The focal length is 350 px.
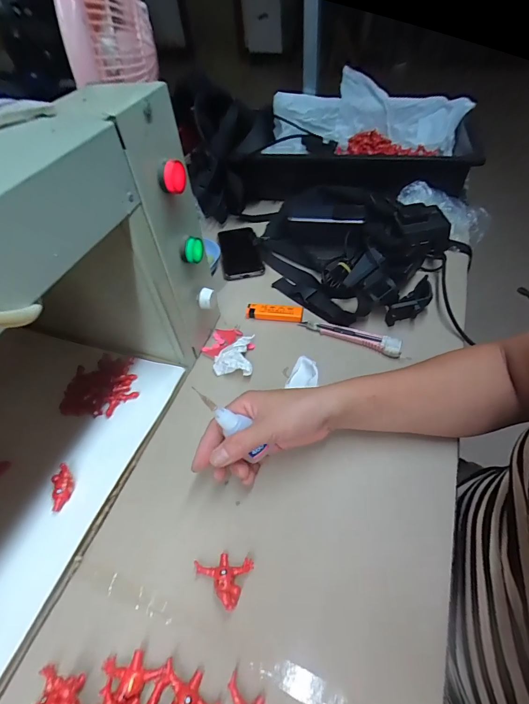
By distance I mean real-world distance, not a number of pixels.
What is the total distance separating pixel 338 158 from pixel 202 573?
636 mm

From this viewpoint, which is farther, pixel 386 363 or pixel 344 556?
pixel 386 363

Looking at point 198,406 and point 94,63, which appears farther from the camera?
point 94,63

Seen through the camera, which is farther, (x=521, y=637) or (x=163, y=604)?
(x=163, y=604)

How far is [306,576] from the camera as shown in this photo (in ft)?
1.00

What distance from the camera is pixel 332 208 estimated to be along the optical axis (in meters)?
0.62

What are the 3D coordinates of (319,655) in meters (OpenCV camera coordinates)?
(0.043, 0.236, 0.272)

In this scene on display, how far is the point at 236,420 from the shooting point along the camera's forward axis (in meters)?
0.33

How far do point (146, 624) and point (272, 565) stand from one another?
111 mm

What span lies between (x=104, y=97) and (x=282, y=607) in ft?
1.48

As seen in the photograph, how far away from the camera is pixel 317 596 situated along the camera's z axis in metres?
0.30

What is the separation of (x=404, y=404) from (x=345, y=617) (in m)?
0.19

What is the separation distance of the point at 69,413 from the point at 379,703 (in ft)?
1.28

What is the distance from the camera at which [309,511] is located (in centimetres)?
33.8

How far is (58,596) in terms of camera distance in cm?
29.6

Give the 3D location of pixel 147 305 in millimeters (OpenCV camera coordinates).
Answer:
(-129, -51, 387)

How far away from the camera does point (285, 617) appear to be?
0.29 meters

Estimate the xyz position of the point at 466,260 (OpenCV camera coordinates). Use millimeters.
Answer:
(334, -153, 581)

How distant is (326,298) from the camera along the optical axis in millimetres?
511

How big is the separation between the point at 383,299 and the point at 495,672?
37.0 cm

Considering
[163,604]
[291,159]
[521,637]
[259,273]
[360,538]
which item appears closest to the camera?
[521,637]

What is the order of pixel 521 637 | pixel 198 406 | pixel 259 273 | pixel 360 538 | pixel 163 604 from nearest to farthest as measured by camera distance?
pixel 521 637 < pixel 163 604 < pixel 360 538 < pixel 198 406 < pixel 259 273

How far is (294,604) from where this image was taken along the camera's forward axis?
0.962ft
